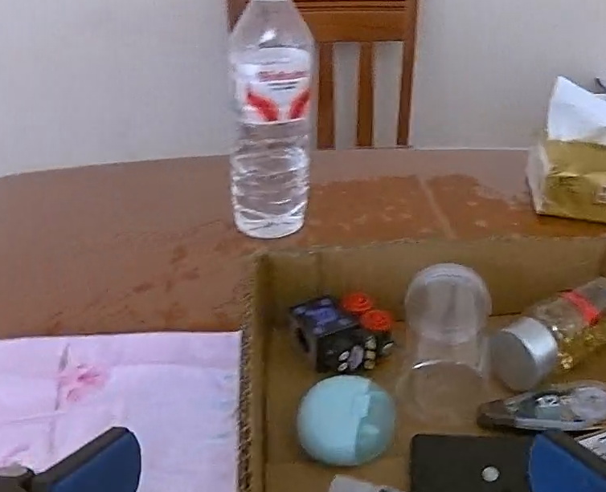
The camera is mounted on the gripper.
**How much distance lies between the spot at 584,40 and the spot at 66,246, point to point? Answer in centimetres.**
124.1

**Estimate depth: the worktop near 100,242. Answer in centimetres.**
50.7

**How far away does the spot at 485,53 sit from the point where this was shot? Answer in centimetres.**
125.2

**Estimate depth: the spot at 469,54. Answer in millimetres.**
1255

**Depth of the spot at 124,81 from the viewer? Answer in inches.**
48.0

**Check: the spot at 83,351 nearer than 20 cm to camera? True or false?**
false

